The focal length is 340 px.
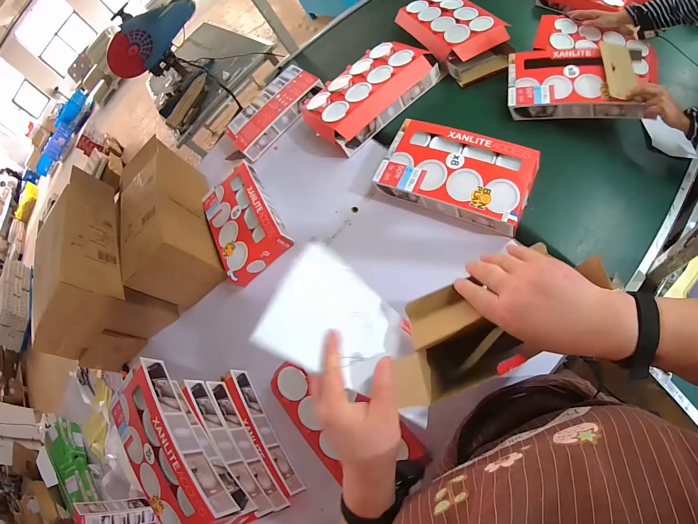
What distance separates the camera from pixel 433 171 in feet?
2.205

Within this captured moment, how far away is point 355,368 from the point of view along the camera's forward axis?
1.072 feet

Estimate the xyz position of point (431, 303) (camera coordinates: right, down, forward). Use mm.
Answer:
(90, 46, 365)

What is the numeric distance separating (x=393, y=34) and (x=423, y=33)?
18.1 centimetres

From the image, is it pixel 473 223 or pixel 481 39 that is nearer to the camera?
pixel 473 223

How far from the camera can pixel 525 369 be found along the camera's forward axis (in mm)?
535

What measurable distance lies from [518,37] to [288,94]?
85.1cm

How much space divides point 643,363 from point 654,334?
1.02 inches

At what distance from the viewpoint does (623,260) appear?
1.663 ft

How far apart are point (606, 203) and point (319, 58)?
3.387ft

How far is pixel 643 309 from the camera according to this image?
199 millimetres

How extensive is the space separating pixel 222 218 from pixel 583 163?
0.916 m

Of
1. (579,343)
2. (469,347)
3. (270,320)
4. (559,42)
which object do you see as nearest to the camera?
(579,343)

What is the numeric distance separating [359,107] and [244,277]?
49.8cm

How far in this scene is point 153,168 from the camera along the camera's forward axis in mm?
799

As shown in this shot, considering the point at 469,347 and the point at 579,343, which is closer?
the point at 579,343

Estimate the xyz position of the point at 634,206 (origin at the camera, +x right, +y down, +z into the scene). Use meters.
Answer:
(0.598, -0.115, 0.526)

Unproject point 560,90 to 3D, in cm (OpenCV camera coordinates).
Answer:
(46.5, -39.0, 58.8)

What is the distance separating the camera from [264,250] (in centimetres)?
80.4

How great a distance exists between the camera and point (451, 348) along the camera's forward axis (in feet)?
1.965

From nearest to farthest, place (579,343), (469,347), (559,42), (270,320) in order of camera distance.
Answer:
(579,343) < (270,320) < (469,347) < (559,42)

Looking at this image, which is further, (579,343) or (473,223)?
(473,223)

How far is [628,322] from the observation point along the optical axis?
0.666 feet
